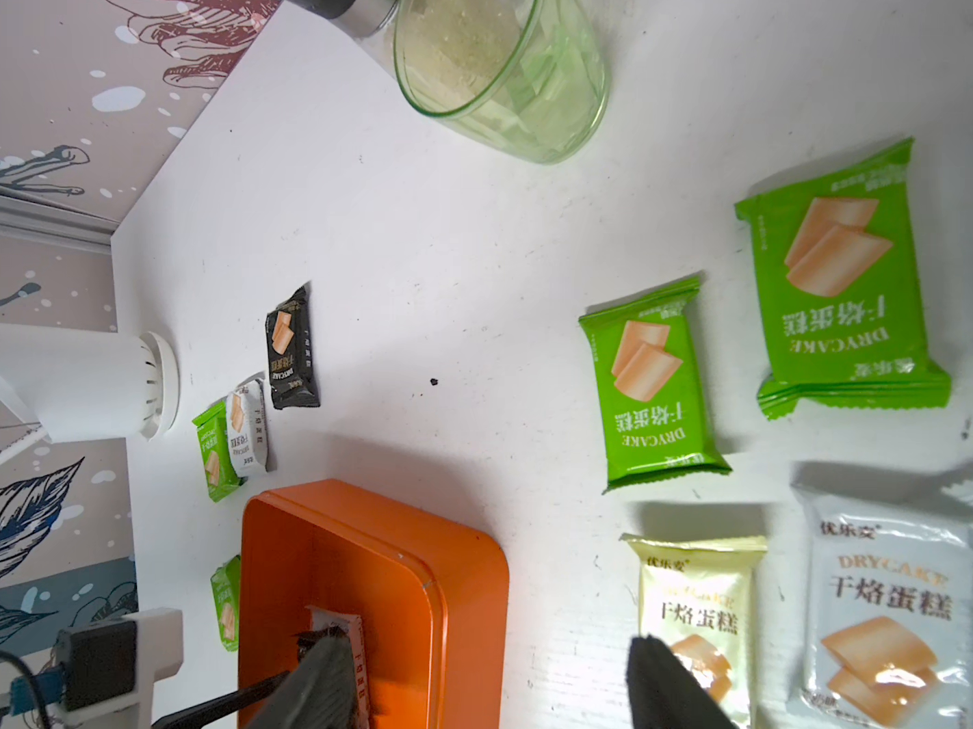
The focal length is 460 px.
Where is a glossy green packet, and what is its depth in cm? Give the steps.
Pixel: (832, 227)
Edge pixels: (820, 178), (857, 407)
Size in pixels = √((857 − 820)² + (407 − 178)²) = 232 px
Physical size ≈ 7.5 cm
Distance = focal length × physical size ÷ size in pixels = 460 × 7.5 ÷ 232 = 14.9 cm
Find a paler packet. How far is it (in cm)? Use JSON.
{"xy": [891, 674], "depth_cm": 15.0}
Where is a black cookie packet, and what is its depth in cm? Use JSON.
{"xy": [293, 387], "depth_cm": 36.4}
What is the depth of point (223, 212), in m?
0.457
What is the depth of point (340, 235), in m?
0.345
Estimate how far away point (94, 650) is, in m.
0.204
